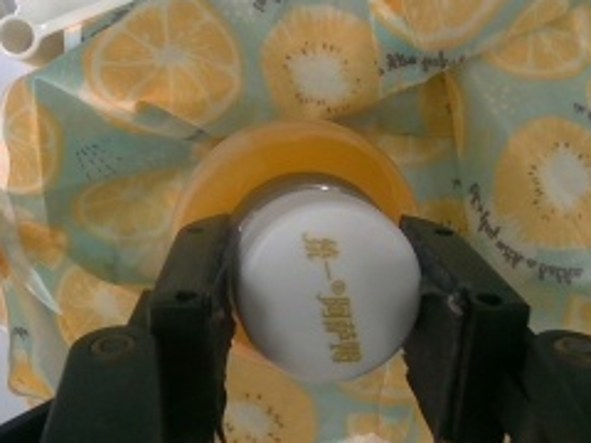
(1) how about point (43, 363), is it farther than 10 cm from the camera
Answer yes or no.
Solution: Yes
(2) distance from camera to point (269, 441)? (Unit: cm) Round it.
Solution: 19
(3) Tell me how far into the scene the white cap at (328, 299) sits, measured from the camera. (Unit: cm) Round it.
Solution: 9
